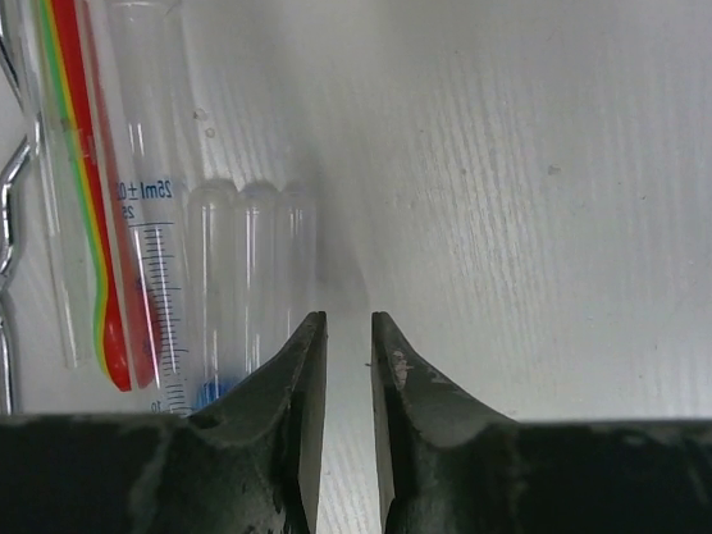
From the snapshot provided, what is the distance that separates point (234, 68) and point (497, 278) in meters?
0.10

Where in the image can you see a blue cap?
[211, 392]

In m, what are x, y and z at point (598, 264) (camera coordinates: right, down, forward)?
(0.078, -0.001, 0.160)

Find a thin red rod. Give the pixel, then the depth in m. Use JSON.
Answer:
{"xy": [85, 144], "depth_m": 0.140}

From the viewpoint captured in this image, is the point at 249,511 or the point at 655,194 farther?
the point at 655,194

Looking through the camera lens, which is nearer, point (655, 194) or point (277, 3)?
point (277, 3)

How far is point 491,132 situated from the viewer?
0.15 m

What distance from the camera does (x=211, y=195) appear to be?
5.83 inches

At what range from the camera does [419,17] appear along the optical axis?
0.14 meters

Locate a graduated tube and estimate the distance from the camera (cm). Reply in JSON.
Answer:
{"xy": [149, 195], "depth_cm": 14.6}

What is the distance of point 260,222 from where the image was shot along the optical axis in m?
0.15

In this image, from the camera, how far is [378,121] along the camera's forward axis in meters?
0.14

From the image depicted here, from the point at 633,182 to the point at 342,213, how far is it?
0.09 meters

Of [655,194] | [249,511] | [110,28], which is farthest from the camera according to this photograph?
[655,194]

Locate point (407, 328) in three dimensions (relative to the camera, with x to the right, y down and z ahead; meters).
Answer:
(0.017, 0.020, 0.165)

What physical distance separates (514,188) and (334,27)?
70mm

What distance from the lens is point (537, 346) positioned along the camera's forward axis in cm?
16.9

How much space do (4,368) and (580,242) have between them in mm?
191

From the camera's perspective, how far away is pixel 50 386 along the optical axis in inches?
6.58

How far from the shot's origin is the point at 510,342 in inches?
6.62
